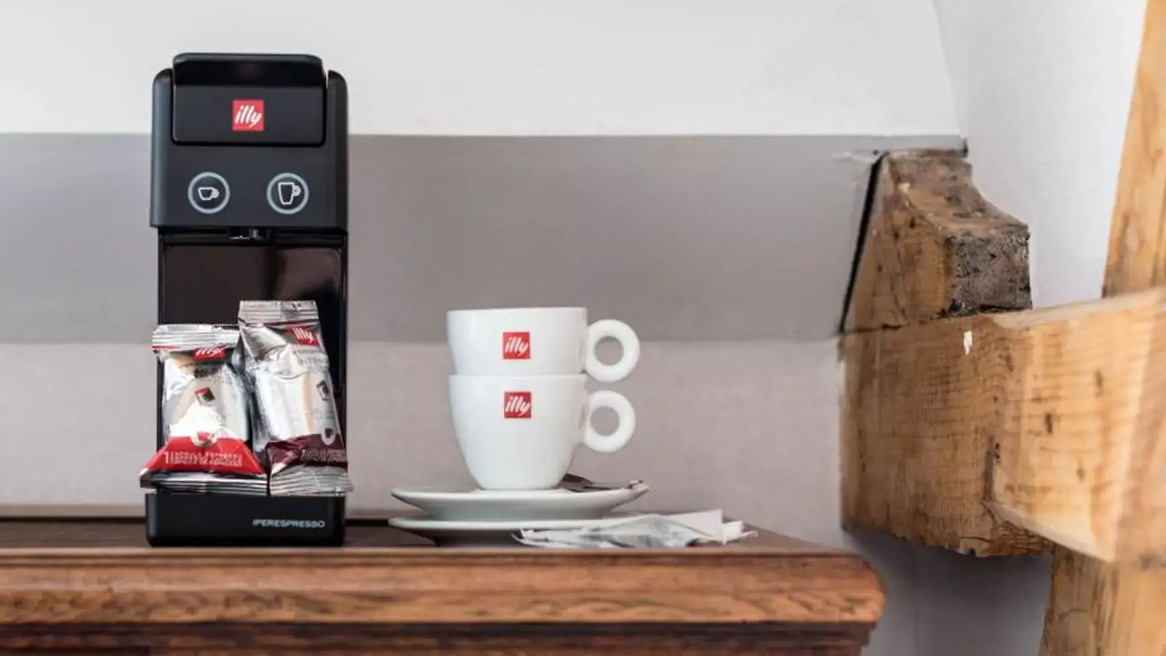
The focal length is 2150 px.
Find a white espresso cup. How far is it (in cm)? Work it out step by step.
Pixel: (529, 427)
Edges: (453, 433), (632, 419)
Apparent size = sqrt((632 - 453)^2 + (433 - 419)^2) = 180 px
True size: about 9.7 cm
Depth = focal length * true size / apparent size = 2150 * 9.7 / 180 = 115.9 cm
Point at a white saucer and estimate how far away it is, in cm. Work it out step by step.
Pixel: (519, 503)
Edges: (391, 493), (646, 493)
Apparent size = 646 - 391 = 255 px
True size: about 13.6 cm
Depth = focal length * true size / apparent size = 2150 * 13.6 / 255 = 114.7 cm
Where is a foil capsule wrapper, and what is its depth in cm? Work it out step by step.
Pixel: (293, 397)
Edges: (271, 300), (315, 493)
Apparent size = sqrt((315 - 271)^2 + (493 - 300)^2) = 198 px
True size: about 10.2 cm
Depth = focal length * true size / apparent size = 2150 * 10.2 / 198 = 110.8 cm
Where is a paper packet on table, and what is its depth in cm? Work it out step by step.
Pixel: (642, 531)
Edges: (515, 539), (746, 527)
Apparent size = sqrt((746 - 515)^2 + (539 - 527)^2) = 231 px
True size: about 11.8 cm
Depth = focal length * true size / apparent size = 2150 * 11.8 / 231 = 109.8 cm
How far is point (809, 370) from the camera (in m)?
1.458
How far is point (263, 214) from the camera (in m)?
1.123
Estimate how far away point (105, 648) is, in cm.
102.9
